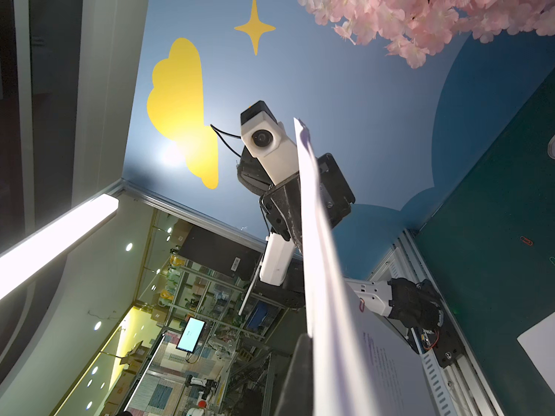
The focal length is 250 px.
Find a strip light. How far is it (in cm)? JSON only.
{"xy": [29, 256], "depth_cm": 52.6}
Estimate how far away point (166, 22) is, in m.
0.623
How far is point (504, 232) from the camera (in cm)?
56.5
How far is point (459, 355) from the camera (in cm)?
54.3
